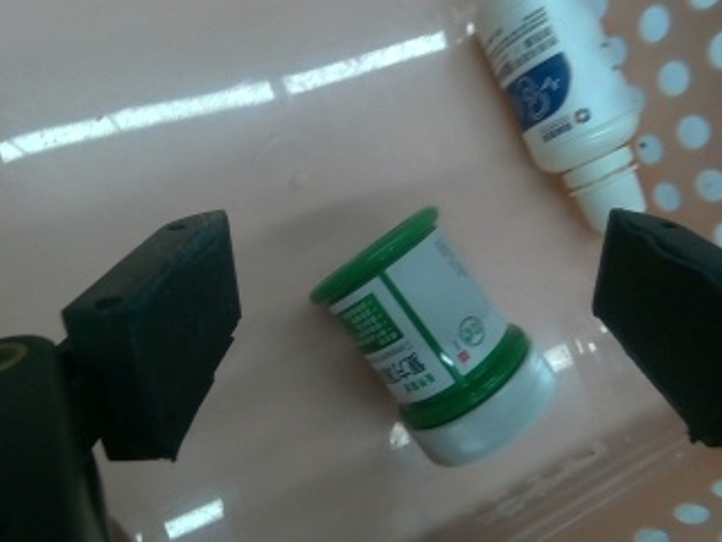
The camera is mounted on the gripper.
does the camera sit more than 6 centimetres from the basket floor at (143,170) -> Yes.
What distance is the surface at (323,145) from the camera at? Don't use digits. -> Fourteen centimetres.
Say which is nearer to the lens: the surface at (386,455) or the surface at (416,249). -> The surface at (416,249).
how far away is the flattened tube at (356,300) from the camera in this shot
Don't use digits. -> No flattened tube in view.
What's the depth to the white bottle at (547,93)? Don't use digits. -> Thirteen centimetres.
